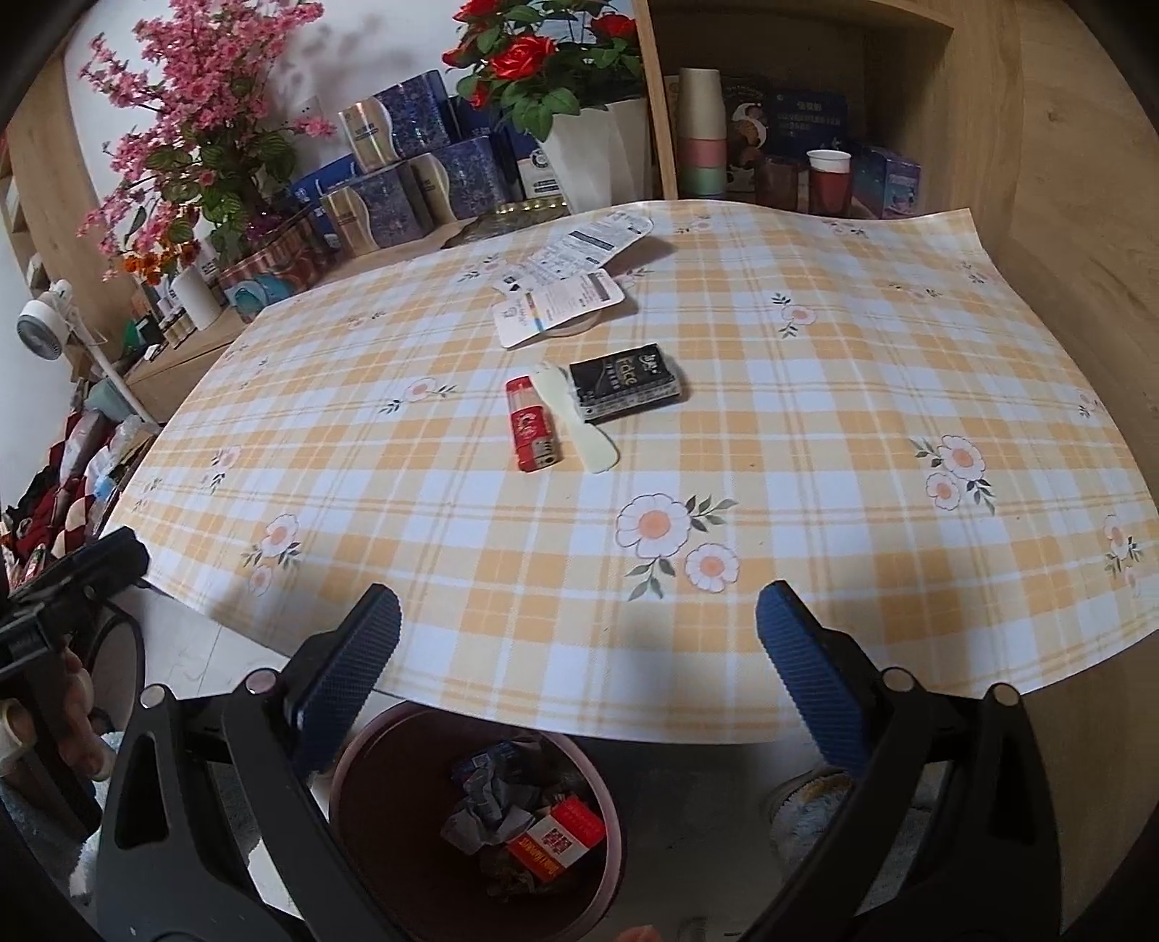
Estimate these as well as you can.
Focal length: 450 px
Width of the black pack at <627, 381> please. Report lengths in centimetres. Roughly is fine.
roughly 6 cm
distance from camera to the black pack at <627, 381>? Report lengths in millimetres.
It's about 282 mm away.
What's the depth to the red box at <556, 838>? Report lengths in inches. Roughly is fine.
I'd estimate 12 in.
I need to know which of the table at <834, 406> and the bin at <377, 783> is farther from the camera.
Probably the bin.
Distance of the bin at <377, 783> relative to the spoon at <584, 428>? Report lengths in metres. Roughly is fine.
Estimated: 0.39 m.
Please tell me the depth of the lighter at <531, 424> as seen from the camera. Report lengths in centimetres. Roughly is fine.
Approximately 28 cm.
